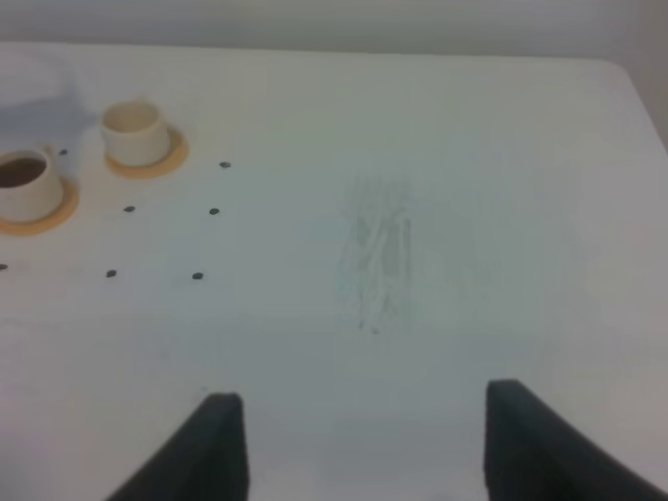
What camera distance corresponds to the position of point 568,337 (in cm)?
42.7

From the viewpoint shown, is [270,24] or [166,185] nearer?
[166,185]

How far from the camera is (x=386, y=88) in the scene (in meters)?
0.640

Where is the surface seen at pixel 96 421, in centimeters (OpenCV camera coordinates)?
(-14.3, 10.2, 38.7)

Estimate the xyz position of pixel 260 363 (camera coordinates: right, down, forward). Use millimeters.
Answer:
(-47, 72, 415)

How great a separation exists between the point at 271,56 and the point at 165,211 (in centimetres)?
25.4

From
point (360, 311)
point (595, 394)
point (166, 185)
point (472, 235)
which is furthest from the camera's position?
point (166, 185)

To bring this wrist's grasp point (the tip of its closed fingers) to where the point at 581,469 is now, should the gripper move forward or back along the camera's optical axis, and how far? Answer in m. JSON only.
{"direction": "back", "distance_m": 0.036}

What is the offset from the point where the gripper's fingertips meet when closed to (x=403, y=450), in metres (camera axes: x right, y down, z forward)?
(0.038, 0.085, 0.253)

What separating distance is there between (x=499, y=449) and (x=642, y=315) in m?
0.381

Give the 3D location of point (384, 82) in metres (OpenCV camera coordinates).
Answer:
(0.055, -0.176, 0.648)

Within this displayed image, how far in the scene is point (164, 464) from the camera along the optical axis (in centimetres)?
9.0

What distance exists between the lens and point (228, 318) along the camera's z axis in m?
0.441

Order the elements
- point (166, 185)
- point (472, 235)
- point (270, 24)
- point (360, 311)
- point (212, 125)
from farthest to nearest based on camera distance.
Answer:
point (270, 24) → point (212, 125) → point (166, 185) → point (472, 235) → point (360, 311)

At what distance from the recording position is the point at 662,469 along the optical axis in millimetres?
364

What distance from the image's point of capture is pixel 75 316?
444 millimetres

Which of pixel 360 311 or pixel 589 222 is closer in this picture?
pixel 360 311

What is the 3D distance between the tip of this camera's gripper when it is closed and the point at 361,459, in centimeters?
26.5

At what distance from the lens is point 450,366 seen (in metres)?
0.412

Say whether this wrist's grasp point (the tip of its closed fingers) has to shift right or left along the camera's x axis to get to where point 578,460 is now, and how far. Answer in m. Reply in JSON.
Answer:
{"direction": "right", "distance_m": 0.029}

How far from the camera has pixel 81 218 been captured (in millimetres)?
514

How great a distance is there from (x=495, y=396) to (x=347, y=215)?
40.9 centimetres

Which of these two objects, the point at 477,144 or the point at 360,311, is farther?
the point at 477,144

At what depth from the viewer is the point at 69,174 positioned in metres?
0.552

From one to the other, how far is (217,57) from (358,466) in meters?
0.482

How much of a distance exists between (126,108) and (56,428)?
0.291 m

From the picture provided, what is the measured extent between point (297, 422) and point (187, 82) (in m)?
0.406
